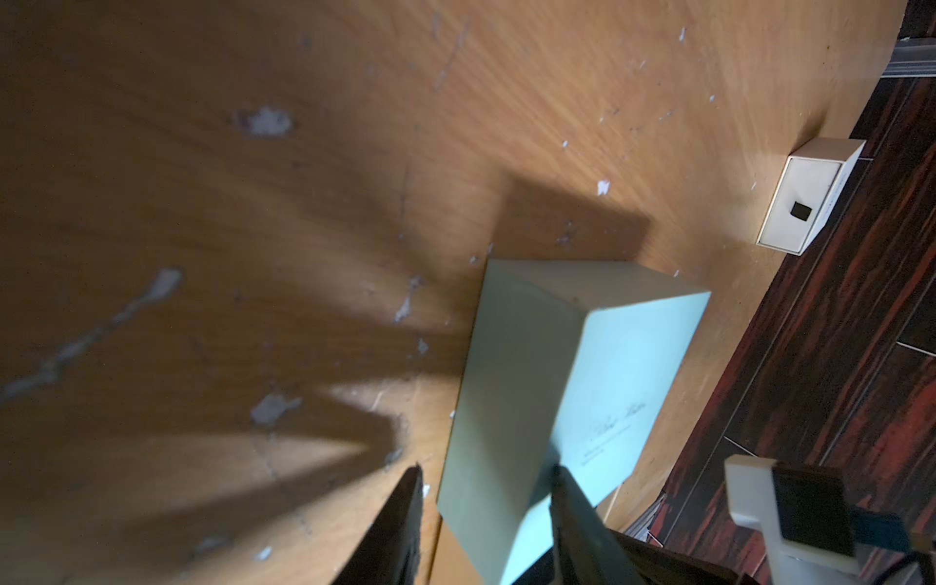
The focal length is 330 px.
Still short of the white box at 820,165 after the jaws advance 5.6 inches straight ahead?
Yes.
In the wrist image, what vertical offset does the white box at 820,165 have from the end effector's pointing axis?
About 2.1 inches up.
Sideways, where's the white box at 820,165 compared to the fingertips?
11.6 inches to the right, roughly.
